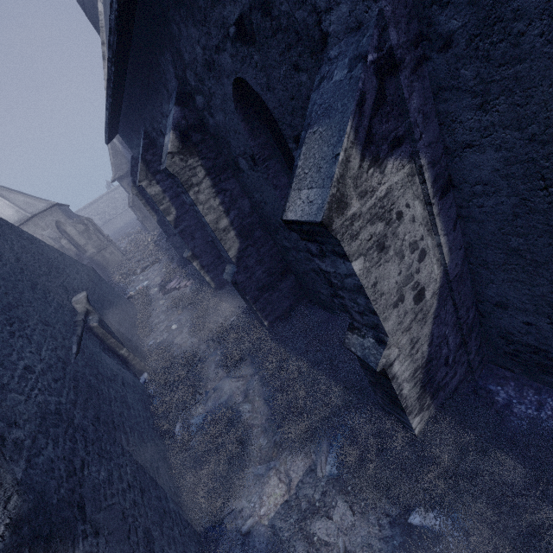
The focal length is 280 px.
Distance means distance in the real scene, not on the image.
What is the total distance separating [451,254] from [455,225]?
35 centimetres

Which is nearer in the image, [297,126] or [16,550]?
[16,550]

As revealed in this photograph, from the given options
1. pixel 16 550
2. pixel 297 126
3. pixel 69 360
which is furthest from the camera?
pixel 69 360

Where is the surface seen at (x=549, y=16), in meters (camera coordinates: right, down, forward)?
(1.78, -1.69, 1.80)

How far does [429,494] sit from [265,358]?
400 centimetres

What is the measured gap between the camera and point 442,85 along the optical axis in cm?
247

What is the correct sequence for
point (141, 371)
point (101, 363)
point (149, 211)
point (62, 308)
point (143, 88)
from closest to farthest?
point (143, 88) < point (101, 363) < point (62, 308) < point (141, 371) < point (149, 211)

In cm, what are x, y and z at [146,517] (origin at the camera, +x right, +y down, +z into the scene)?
(-185, 343, 394)

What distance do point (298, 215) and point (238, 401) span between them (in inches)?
215

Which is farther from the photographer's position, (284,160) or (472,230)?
(284,160)

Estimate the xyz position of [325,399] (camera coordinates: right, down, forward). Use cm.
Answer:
(90, 226, 508)

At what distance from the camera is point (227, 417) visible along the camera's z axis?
6.36m

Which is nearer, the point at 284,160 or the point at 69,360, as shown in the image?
the point at 284,160

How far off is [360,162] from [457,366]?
3525 mm

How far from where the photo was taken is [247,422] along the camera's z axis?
19.4 ft

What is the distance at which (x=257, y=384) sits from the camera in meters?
6.67

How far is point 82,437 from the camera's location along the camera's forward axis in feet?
13.6

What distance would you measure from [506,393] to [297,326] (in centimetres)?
440

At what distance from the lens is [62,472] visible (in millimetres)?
3324

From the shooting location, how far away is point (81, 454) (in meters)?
3.86

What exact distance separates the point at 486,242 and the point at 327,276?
1.85 m

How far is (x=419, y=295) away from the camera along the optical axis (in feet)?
10.6

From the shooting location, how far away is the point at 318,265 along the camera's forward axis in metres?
3.16
